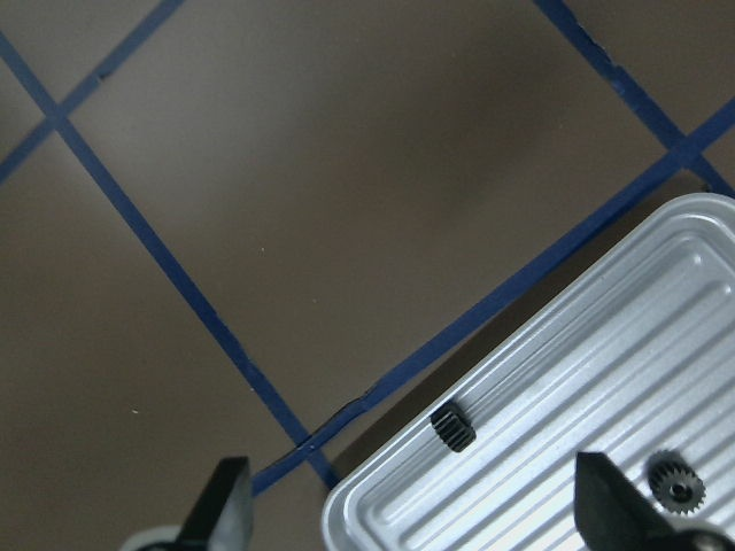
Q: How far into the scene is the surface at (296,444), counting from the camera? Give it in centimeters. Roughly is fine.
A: 30 centimeters
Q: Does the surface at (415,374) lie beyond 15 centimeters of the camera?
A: yes
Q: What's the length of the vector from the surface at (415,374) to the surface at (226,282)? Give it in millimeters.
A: 117 millimeters
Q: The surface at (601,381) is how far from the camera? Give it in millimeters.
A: 263 millimeters
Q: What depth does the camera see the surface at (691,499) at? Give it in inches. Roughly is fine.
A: 10 inches
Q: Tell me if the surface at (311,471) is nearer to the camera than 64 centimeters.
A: yes
